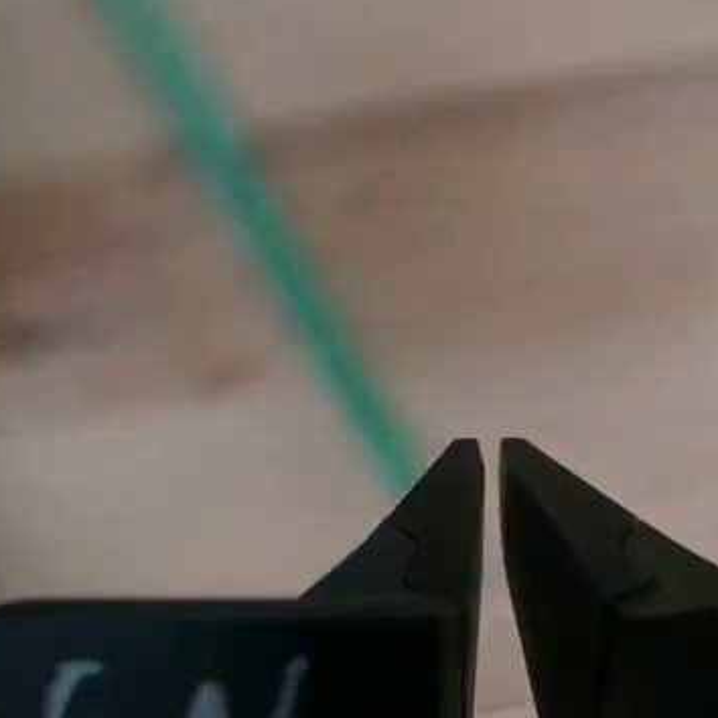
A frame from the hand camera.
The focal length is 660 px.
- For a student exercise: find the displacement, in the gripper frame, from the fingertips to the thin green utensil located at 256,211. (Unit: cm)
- The fingertips need to go 4.2 cm left, 4.0 cm up and 2.2 cm forward.
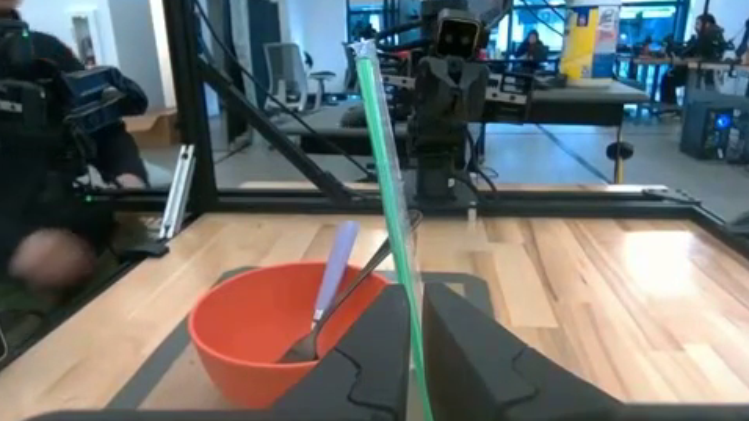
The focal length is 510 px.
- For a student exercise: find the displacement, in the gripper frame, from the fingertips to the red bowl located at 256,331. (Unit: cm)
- The fingertips need to go 10.1 cm left, 17.2 cm down and 25.0 cm forward.
